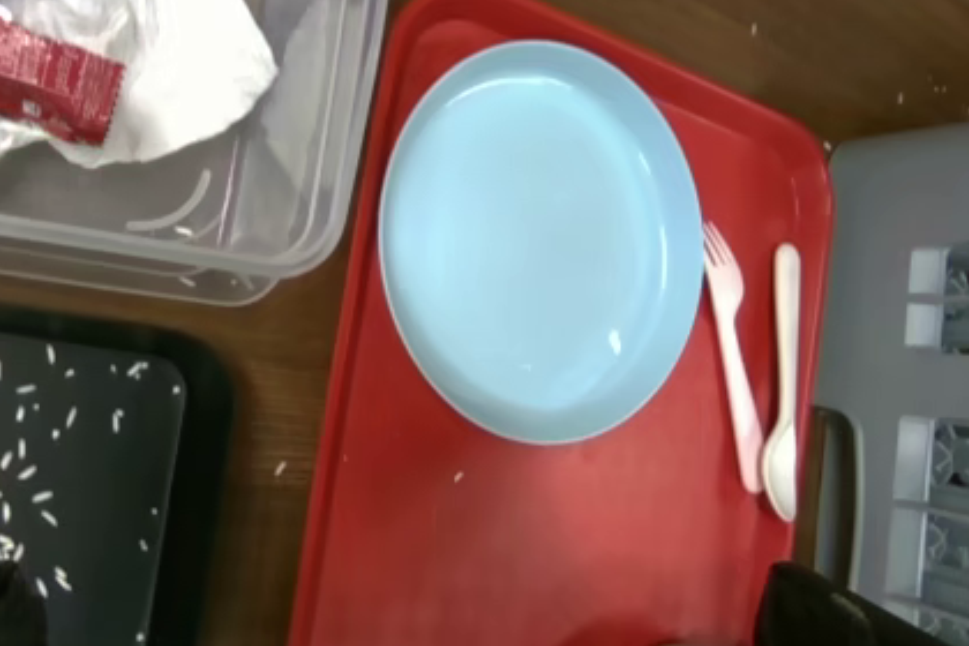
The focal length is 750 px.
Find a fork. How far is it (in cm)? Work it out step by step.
Location: (725, 275)
Endpoints: (716, 230), (760, 492)
Size in pixels = √((760 - 716)² + (492 - 230)²) = 266 px
True size ≈ 15.1 cm
Distance from the camera = focal length × true size / size in pixels = 750 × 15.1 / 266 = 42.6 cm
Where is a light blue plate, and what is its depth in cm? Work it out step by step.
Location: (541, 215)
Endpoints: (541, 42), (541, 441)
Size in pixels = 441 - 42 = 399 px
True size ≈ 18.4 cm
Distance from the camera = focal length × true size / size in pixels = 750 × 18.4 / 399 = 34.6 cm
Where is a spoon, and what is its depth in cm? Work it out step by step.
Location: (780, 448)
Endpoints: (777, 515), (787, 243)
Size in pixels = √((787 - 777)² + (515 - 243)²) = 272 px
True size ≈ 15.6 cm
Distance from the camera = focal length × true size / size in pixels = 750 × 15.6 / 272 = 43.0 cm
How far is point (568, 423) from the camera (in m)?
0.357
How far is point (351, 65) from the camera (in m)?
0.214
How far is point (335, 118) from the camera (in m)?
0.212
